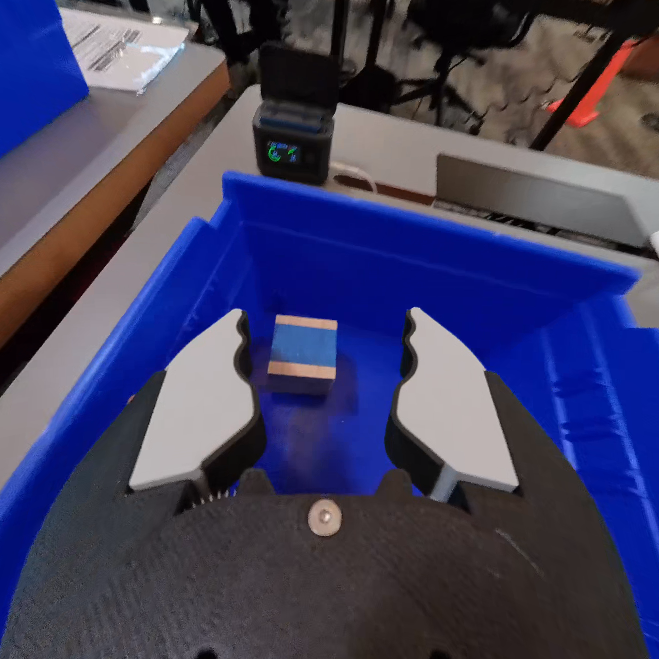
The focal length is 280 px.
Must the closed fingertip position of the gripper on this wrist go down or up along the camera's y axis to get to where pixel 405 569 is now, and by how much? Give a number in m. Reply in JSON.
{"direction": "down", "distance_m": 0.047}

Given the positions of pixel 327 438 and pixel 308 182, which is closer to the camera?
pixel 327 438

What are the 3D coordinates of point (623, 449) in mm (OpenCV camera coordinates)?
(129, 52, 121)

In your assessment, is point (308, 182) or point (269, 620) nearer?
point (269, 620)

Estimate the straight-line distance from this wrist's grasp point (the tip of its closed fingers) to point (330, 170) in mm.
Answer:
244

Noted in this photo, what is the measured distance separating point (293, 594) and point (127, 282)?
0.244 metres

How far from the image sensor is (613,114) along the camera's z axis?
2.268 metres

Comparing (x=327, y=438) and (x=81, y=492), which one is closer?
(x=81, y=492)

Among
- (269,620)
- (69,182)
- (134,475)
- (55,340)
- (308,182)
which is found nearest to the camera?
(269,620)

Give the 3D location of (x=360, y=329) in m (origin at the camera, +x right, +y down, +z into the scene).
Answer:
(0.025, 0.000, 0.218)

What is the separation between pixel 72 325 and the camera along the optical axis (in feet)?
0.636

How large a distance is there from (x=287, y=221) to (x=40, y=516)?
5.72 inches

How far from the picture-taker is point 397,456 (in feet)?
0.244

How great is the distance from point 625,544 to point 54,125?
483mm

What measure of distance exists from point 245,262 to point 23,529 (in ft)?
0.451

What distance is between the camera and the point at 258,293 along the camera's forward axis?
19.9cm

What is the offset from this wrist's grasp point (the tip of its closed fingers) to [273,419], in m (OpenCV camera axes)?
(-0.035, 0.068, 0.035)

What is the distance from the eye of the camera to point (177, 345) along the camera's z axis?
0.393 ft

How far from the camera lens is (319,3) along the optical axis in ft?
8.945

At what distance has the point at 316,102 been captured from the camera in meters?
0.276

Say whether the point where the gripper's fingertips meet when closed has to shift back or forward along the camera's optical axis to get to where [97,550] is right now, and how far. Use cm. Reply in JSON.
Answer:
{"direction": "back", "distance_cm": 9.5}

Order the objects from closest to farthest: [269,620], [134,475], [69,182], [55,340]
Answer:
1. [269,620]
2. [134,475]
3. [55,340]
4. [69,182]

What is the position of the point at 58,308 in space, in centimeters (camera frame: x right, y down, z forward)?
(-21.0, -1.7, 21.4)

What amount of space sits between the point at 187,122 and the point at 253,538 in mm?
406

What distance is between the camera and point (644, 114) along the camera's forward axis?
2.353 meters

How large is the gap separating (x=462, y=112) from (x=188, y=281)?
2551 millimetres

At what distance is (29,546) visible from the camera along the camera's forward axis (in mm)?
75
